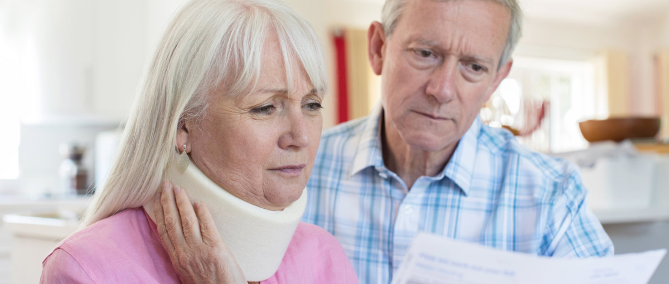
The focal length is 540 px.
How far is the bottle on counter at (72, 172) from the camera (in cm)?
383.4
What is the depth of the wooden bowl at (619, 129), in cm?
218.9
